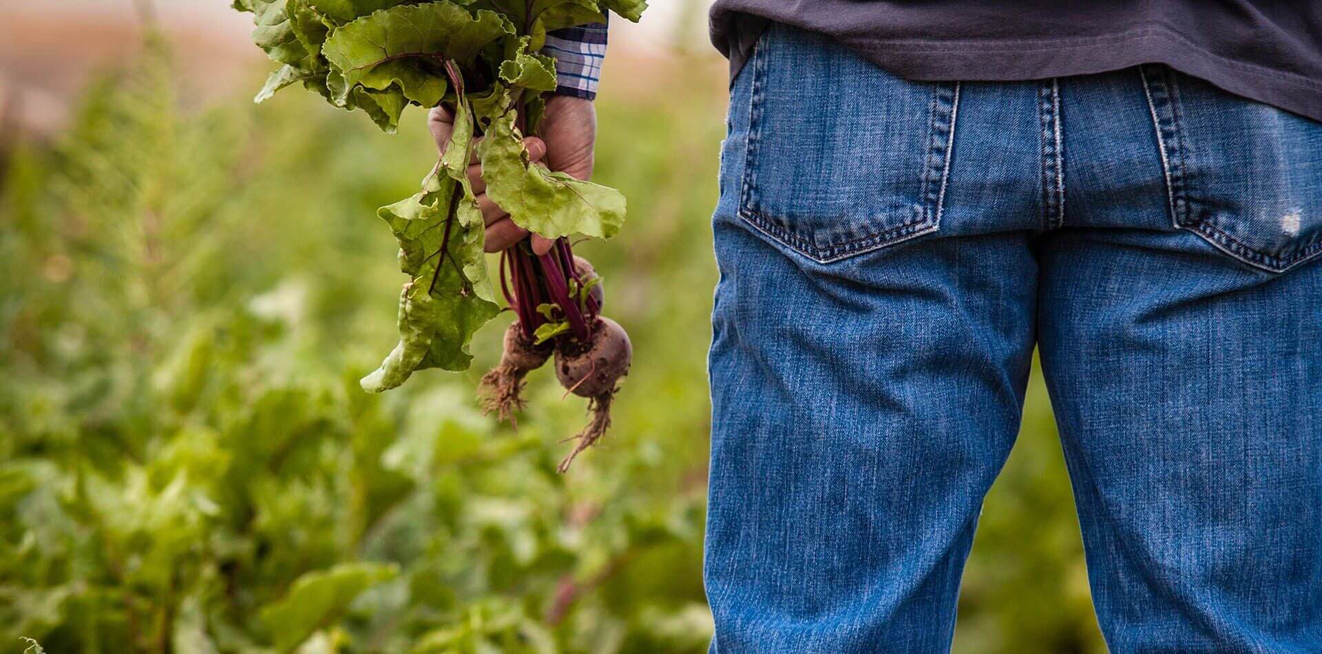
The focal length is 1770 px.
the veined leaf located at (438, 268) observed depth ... 1.3 m
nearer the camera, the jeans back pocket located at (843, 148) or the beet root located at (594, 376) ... the jeans back pocket
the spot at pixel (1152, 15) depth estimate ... 1.2 m
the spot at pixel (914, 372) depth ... 1.2 m
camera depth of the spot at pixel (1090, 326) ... 1.2 m
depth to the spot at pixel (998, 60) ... 1.2 m
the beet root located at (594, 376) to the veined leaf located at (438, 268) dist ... 0.2 m
